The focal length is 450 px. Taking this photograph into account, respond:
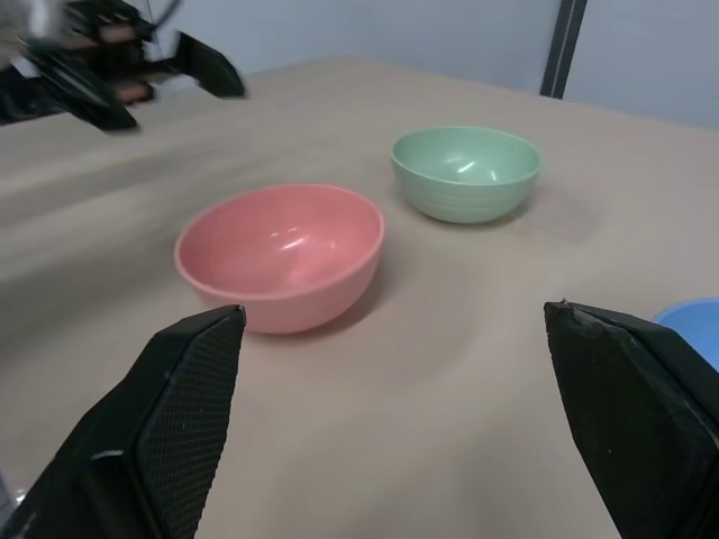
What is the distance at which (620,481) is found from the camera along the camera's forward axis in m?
0.071

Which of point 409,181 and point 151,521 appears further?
point 409,181

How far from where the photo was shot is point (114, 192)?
0.435 meters

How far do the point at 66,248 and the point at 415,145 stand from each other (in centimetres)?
31.1

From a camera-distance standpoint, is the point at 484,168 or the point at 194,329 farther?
the point at 484,168

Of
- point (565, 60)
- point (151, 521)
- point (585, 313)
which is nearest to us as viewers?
point (151, 521)

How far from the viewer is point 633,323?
0.253 feet

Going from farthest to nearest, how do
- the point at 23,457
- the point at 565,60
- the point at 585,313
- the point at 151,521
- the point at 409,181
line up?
the point at 565,60, the point at 409,181, the point at 23,457, the point at 585,313, the point at 151,521

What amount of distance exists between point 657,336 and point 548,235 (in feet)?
1.040

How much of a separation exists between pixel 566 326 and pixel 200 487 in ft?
0.248

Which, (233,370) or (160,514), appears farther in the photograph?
(233,370)

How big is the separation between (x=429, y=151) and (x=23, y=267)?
35.6 centimetres

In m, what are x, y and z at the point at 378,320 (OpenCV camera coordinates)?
(0.016, 0.033, 0.286)

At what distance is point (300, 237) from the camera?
0.337 m

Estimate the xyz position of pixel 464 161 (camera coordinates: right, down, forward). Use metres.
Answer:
(0.107, -0.104, 0.426)

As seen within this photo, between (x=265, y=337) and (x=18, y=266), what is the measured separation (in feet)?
0.730

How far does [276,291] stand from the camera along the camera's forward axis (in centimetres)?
30.7

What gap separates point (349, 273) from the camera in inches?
9.63

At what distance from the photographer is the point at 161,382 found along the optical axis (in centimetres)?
6.5

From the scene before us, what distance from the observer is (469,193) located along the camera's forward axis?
33.2 cm

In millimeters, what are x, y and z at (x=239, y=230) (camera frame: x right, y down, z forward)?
(-82, -28, 318)

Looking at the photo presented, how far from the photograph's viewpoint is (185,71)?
34.8 cm
